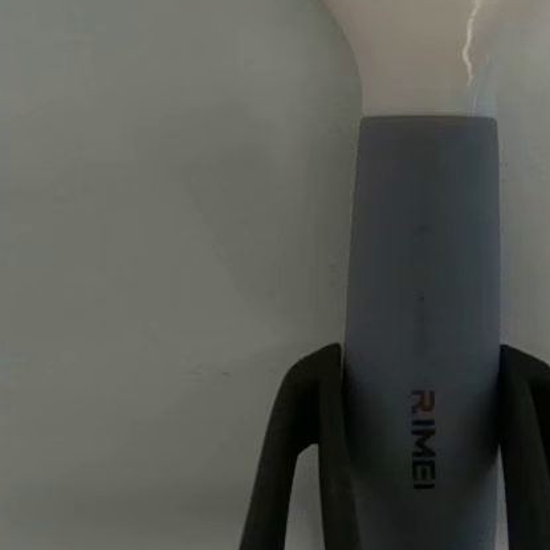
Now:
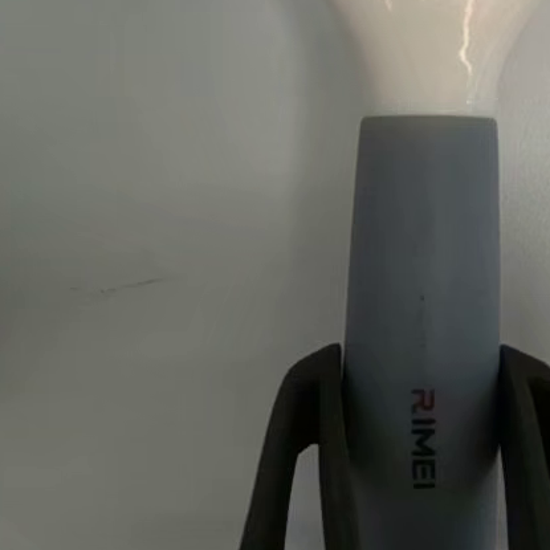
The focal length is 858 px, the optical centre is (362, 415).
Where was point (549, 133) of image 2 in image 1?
out of view
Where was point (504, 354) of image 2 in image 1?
on the gripper
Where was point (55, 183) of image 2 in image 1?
out of view
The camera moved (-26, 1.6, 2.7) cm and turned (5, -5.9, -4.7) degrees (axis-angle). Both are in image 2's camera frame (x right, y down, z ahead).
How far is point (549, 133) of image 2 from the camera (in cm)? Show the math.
Match in image 1: out of view, so can't triangulate
Depth ~ 13.1 cm
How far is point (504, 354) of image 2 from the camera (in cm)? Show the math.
Match in image 1: it moves with the camera, so can't triangulate
Depth ~ 11.6 cm
